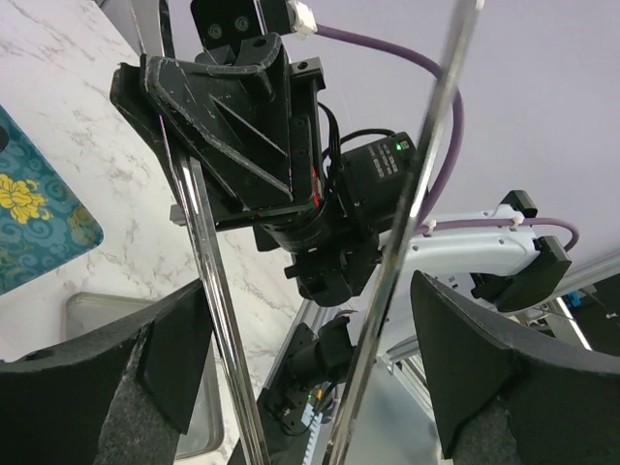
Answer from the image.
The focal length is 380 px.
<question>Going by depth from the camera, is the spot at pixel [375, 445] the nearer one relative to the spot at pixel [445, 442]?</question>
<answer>No.</answer>
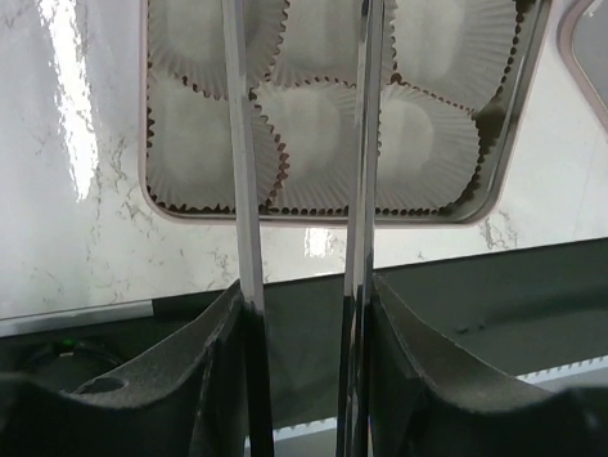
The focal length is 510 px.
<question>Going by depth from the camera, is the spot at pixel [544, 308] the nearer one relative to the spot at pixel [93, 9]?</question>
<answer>No.</answer>
